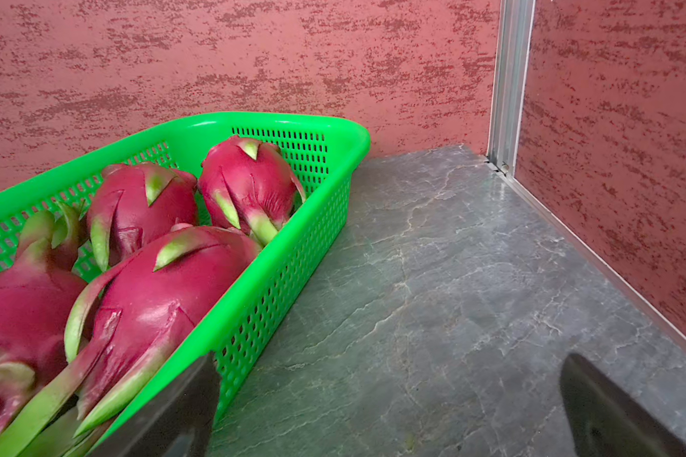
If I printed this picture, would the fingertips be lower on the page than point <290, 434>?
No.

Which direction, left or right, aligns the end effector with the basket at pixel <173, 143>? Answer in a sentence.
It's left for the basket at pixel <173, 143>.

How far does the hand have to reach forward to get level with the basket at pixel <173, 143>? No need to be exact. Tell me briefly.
313 mm more.

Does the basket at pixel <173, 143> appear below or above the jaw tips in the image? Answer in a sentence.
In the image, the basket at pixel <173, 143> is above the jaw tips.

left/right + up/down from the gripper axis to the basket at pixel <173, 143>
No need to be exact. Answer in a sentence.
Go 256 mm to the left and 53 mm down.

